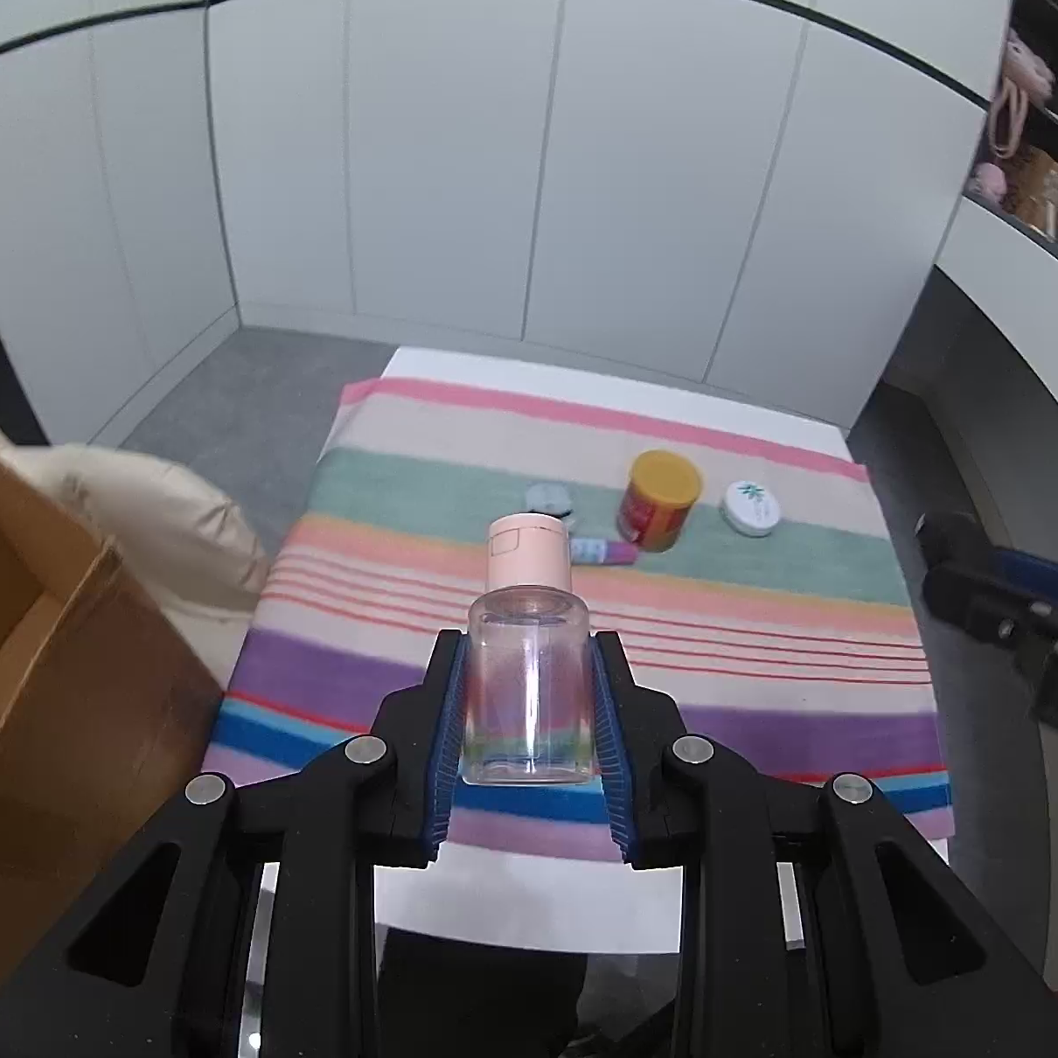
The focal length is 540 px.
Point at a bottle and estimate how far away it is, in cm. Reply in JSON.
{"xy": [527, 683], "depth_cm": 11.0}
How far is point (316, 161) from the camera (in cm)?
102.9
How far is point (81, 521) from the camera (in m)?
0.187
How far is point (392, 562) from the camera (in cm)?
39.6
